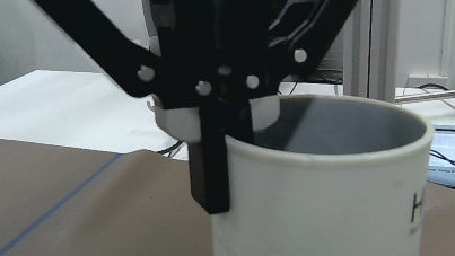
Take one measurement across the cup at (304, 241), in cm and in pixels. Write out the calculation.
Physical size: about 8.2 cm
Edge pixels: (212, 231), (417, 255)
Size in the image = sqrt((417 - 212)^2 + (255 - 231)^2) = 206 px
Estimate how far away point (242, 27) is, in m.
0.185
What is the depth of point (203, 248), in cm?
61.1
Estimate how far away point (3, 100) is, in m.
1.497
